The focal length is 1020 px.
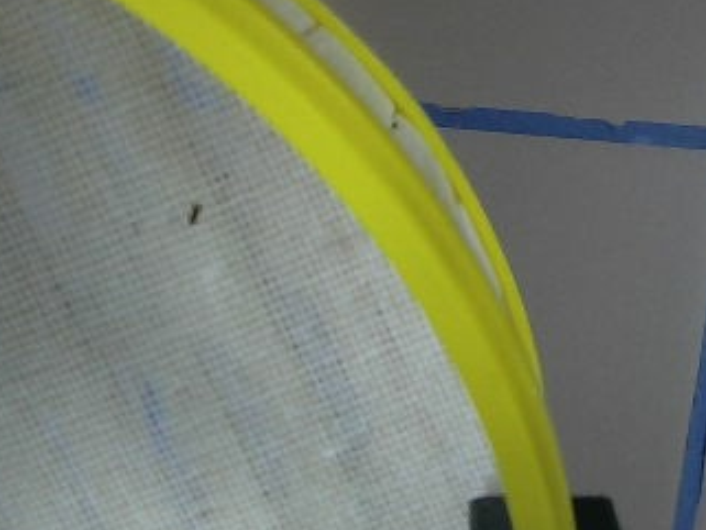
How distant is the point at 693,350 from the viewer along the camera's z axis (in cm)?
44.0

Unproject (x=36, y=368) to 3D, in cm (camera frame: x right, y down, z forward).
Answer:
(-5.5, 1.8, 18.9)

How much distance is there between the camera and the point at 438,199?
0.388ft

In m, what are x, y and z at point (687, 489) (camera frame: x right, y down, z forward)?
(0.152, 0.103, 0.459)

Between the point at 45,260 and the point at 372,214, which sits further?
the point at 45,260

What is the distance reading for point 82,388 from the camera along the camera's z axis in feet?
0.61

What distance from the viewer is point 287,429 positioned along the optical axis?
177 mm

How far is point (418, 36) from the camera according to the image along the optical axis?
1.319 feet

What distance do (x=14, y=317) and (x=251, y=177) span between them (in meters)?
0.06

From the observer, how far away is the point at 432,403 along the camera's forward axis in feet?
0.52

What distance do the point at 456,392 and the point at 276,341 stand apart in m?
0.03

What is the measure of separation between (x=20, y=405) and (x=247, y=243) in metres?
0.06

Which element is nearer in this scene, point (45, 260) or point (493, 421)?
point (493, 421)

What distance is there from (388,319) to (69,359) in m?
0.06

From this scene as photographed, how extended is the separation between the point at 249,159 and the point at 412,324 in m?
0.04

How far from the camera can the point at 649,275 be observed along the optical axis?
430mm

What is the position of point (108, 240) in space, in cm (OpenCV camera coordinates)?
(-3.9, -0.4, 17.2)

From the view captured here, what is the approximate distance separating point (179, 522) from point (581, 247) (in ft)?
0.90

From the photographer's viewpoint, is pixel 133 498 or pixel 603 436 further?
pixel 603 436

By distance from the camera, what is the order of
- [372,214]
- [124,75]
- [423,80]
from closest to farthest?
[372,214] → [124,75] → [423,80]

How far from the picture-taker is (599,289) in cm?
43.2

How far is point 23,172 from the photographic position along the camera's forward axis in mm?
167

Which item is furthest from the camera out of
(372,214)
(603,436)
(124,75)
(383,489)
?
(603,436)
